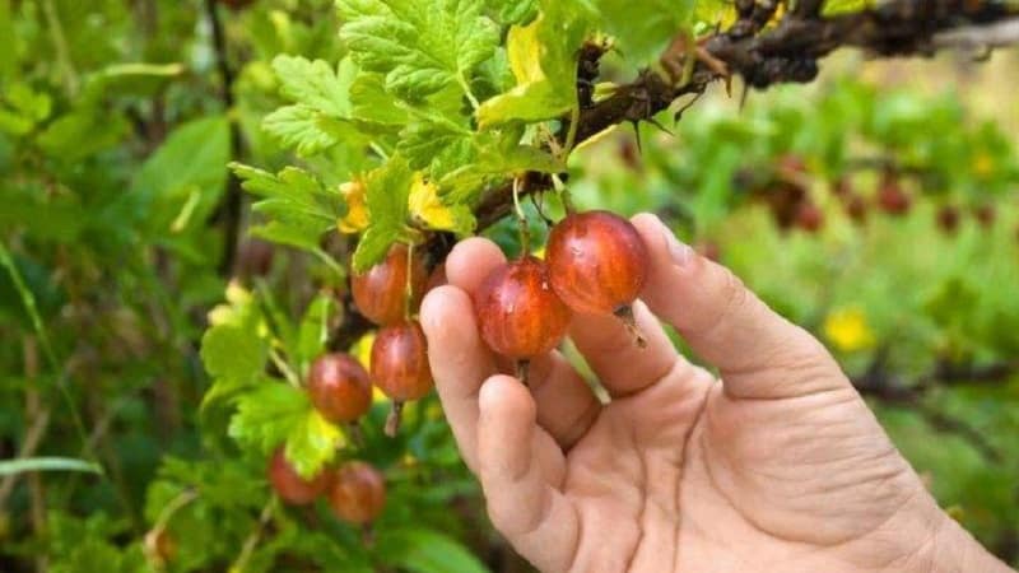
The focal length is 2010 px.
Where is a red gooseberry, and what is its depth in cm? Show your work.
Location: (401, 367)
Endpoints: (395, 434), (403, 322)
Apparent size = √((403 − 395)² + (434 − 322)²) = 112 px
Actual size ≈ 2.6 cm
Distance = focal length × actual size / apparent size = 2010 × 2.6 / 112 = 46.7 cm
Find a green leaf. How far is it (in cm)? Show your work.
Location: (384, 212)
Endpoints: (366, 270), (400, 157)
Apparent size = √((400 − 366)² + (270 − 157)²) = 118 px
Actual size ≈ 2.6 cm
Distance = focal length × actual size / apparent size = 2010 × 2.6 / 118 = 44.3 cm
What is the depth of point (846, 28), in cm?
47.6
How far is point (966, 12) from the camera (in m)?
0.504
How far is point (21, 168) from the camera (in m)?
0.637
